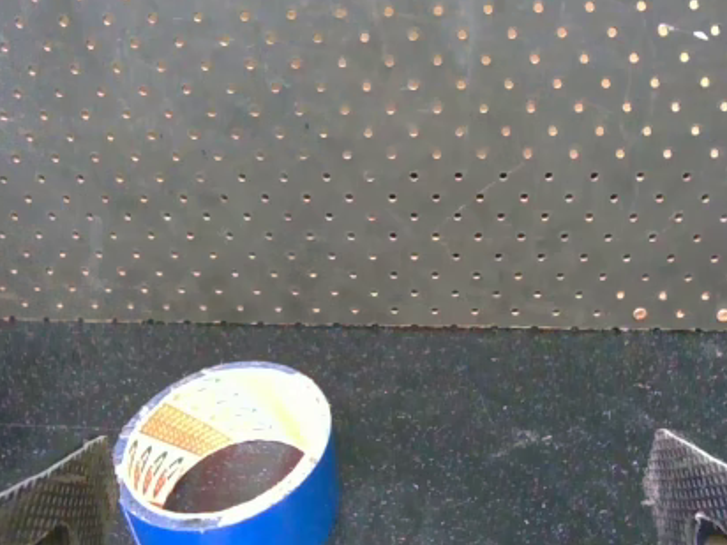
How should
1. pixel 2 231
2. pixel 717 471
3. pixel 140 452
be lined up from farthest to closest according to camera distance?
pixel 2 231 > pixel 140 452 > pixel 717 471

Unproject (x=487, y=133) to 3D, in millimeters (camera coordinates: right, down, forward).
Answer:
(71, -79, 323)

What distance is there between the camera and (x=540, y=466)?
283 millimetres

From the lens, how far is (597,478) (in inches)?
10.82

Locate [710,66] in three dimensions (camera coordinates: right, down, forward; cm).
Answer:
(18.2, -10.8, 29.4)

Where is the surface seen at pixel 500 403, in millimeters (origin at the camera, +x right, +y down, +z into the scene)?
(77, 73, 322)

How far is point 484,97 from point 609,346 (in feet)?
0.57

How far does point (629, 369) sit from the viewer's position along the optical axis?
0.34 metres

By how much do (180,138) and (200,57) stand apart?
1.95 inches

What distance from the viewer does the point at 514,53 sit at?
0.991 ft

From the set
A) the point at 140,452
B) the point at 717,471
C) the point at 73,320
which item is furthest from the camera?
the point at 73,320

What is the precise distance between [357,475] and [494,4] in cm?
24.8

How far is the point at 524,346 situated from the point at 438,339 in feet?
0.18

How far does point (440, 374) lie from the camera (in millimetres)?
345

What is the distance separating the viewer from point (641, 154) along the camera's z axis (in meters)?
0.32

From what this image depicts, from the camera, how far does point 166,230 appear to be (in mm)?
375

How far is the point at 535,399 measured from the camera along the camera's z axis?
12.68 inches

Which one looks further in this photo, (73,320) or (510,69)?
(73,320)

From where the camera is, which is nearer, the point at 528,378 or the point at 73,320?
the point at 528,378

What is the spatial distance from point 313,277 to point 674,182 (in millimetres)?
225

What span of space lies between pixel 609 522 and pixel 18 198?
388mm

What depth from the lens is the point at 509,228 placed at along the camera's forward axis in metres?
0.35

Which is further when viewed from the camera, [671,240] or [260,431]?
[671,240]
